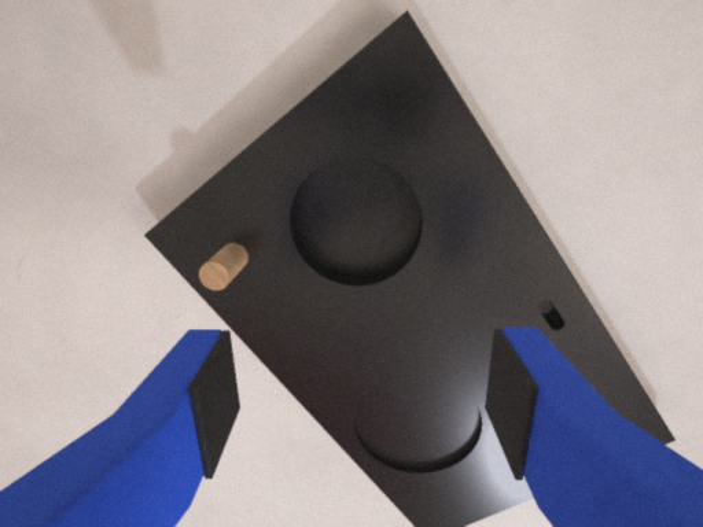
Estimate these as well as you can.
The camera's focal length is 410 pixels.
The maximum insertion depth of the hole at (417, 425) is 0.3 centimetres.
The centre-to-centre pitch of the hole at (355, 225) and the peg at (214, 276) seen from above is 4.7 centimetres.
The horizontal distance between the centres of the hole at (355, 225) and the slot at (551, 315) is 8.0 centimetres.
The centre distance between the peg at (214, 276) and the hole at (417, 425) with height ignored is 10.5 centimetres.
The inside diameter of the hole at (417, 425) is 5.4 centimetres.
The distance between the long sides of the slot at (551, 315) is 0.5 centimetres.
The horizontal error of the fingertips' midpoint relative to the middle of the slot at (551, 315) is 6.8 centimetres.
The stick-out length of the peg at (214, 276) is 2.0 centimetres.
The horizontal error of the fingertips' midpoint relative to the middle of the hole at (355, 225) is 2.3 centimetres.
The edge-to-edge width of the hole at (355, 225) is 4.8 centimetres.
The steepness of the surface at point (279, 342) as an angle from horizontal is 0°.
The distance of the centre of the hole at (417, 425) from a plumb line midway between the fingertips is 6.9 centimetres.
